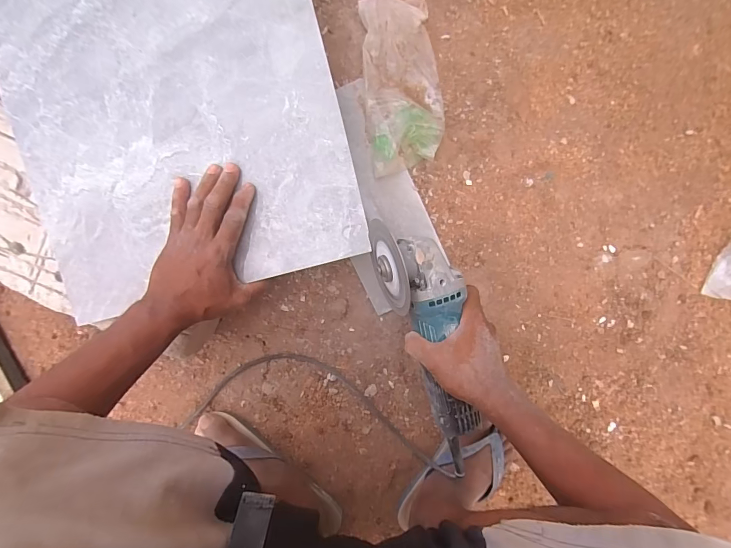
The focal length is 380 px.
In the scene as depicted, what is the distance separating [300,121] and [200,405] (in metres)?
0.429

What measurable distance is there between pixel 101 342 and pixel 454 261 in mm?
433

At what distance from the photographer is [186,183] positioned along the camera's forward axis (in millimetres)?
429

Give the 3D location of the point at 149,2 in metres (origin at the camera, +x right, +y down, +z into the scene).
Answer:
(-0.226, -0.285, 0.415)

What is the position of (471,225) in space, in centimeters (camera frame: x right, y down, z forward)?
(15.6, -7.1, 55.5)

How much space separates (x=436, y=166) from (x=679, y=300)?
41.8 centimetres

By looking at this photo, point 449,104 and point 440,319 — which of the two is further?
point 449,104

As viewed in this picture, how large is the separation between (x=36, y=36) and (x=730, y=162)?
87.9cm

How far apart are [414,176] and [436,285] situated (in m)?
0.217

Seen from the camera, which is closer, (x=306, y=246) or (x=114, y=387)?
(x=114, y=387)

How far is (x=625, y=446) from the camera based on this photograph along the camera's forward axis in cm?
58.3

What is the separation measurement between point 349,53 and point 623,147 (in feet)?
1.343

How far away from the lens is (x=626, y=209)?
53.5 centimetres

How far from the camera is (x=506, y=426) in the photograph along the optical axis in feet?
1.187

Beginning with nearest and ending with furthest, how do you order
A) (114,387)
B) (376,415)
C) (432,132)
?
(114,387) < (432,132) < (376,415)

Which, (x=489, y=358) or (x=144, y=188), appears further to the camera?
(x=144, y=188)

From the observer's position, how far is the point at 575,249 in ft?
1.799

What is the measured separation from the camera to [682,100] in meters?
0.528

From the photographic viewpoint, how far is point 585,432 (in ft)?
1.912

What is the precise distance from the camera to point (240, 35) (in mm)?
420

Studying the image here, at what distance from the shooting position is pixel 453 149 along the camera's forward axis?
545 millimetres

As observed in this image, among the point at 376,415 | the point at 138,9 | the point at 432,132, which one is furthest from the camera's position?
the point at 376,415

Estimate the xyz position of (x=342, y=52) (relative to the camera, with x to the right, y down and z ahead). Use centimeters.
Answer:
(-3.0, -30.3, 52.9)
